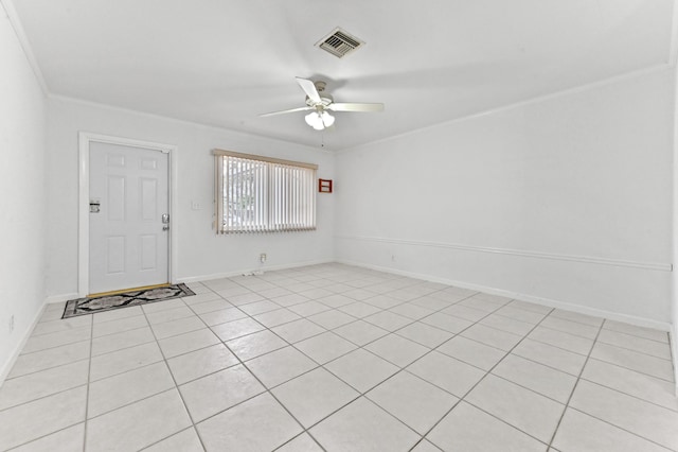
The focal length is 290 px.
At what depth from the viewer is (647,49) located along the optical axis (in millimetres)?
2494

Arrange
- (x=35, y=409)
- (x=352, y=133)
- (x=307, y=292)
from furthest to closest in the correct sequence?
(x=352, y=133) > (x=307, y=292) > (x=35, y=409)

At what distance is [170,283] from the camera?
4445 mm

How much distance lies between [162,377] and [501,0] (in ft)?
11.4

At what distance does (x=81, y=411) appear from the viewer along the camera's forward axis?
1.62 metres

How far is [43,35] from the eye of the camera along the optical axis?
233cm

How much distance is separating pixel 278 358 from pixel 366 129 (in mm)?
3854

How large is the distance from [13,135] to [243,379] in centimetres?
254

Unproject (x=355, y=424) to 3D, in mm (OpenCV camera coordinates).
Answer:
(89, 1073, 1543)

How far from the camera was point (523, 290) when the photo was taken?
3.71 meters

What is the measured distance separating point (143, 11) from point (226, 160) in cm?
291

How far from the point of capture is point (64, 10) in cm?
205

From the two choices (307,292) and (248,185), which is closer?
(307,292)

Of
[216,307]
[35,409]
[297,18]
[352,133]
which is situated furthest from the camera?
[352,133]

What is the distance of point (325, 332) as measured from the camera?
271 cm

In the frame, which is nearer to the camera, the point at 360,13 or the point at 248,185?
the point at 360,13

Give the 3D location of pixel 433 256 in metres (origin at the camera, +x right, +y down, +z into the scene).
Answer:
(1.57, 0.50, 4.74)

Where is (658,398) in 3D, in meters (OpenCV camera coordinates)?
(1.99, 1.07, 1.78)

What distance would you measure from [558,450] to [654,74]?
361cm

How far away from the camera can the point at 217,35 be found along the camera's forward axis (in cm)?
234

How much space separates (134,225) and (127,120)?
4.86ft

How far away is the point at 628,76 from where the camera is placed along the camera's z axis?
2926 mm

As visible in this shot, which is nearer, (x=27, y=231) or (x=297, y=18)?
(x=297, y=18)
